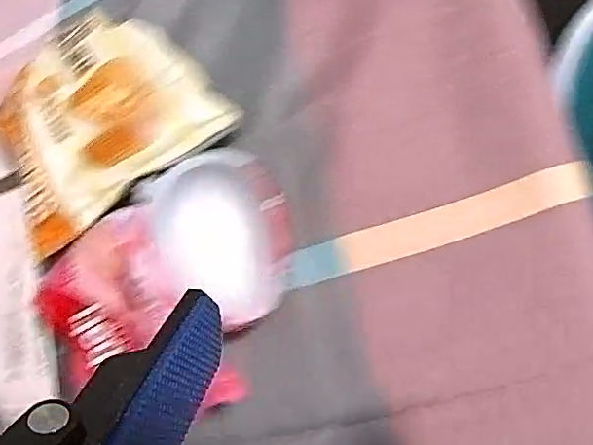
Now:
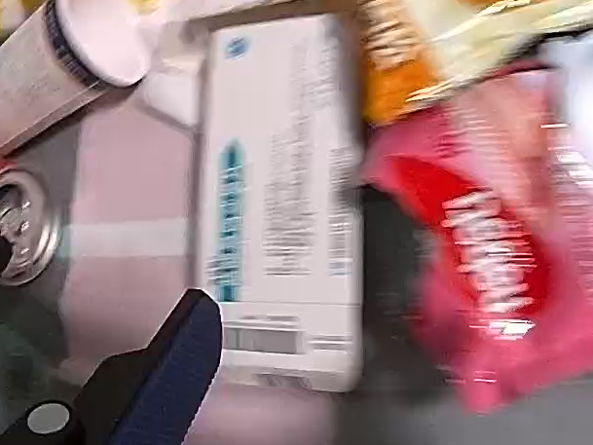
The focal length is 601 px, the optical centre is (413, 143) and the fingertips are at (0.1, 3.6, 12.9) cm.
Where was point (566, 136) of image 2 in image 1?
[143, 256]
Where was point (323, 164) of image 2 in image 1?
[28, 296]
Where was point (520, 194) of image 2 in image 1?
[114, 304]
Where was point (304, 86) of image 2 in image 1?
[17, 240]
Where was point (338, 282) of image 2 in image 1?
[41, 383]
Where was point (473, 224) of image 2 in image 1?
[89, 331]
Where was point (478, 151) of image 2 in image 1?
[85, 276]
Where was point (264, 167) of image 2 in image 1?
out of view
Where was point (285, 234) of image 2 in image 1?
[12, 351]
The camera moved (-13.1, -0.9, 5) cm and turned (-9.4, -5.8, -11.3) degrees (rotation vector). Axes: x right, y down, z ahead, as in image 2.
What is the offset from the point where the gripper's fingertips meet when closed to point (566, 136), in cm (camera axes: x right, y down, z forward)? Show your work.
In image 1: (143, 256)
Lens distortion: too large to triangulate
Depth ~ 17.6 cm
Right of the camera = (x - centre x) * depth / focal length = (566 - 413) * 17.6 / 601 = 4.5 cm
Down from the camera = (y - centre y) * depth / focal length = (136 - 143) * 17.6 / 601 = -0.2 cm
Offset = (right, down, depth) - fingertips = (4.5, -0.2, 17.6) - (0.1, 3.6, 12.9) = (4.4, -3.8, 4.7) cm
Between the fingers? no
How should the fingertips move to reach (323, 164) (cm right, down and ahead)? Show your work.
In image 1: (28, 296)
Lens distortion: too large to triangulate
Depth ~ 20.4 cm
Right of the camera = (x - centre x) * depth / focal length = (323 - 413) * 20.4 / 601 = -3.1 cm
Down from the camera = (y - centre y) * depth / focal length = (164 - 143) * 20.4 / 601 = 0.7 cm
Offset = (right, down, depth) - fingertips = (-3.1, 0.7, 20.4) - (0.1, 3.6, 12.9) = (-3.2, -2.9, 7.5) cm
Between the fingers? no
